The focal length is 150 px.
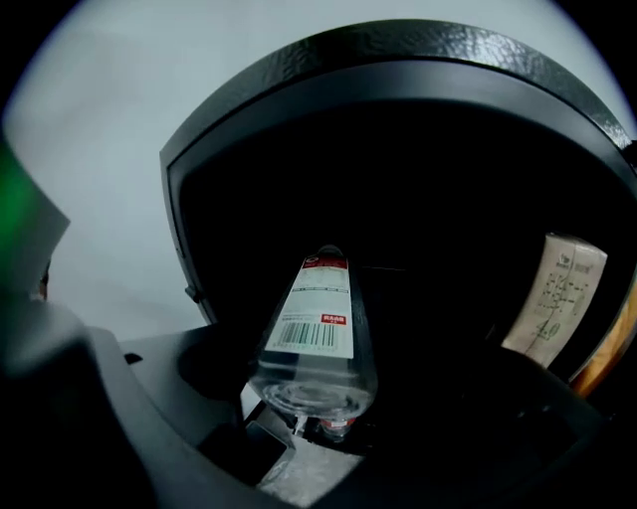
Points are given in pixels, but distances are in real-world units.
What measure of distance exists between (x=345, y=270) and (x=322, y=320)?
5.2cm

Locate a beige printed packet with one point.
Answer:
(568, 298)

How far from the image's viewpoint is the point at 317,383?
5.5cm

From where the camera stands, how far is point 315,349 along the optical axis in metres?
0.07

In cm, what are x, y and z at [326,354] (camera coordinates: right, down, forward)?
(0.4, 5.0, 6.5)

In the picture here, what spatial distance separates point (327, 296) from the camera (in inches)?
3.82

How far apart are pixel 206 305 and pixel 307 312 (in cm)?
8.8

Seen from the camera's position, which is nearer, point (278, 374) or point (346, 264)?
point (278, 374)

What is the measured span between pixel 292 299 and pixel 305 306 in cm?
1.2

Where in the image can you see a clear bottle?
[317, 332]

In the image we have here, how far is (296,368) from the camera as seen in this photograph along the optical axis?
6.0 cm

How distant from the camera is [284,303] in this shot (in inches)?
3.79

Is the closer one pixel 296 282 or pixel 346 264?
pixel 296 282

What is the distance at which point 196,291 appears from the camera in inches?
3.81

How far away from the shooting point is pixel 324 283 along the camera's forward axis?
106mm

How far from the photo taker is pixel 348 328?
0.257ft

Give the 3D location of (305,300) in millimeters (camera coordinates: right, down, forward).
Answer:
(-9, 33, 95)

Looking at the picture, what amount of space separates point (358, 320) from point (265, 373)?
59mm

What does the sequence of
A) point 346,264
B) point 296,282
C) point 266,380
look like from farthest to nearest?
point 346,264
point 296,282
point 266,380
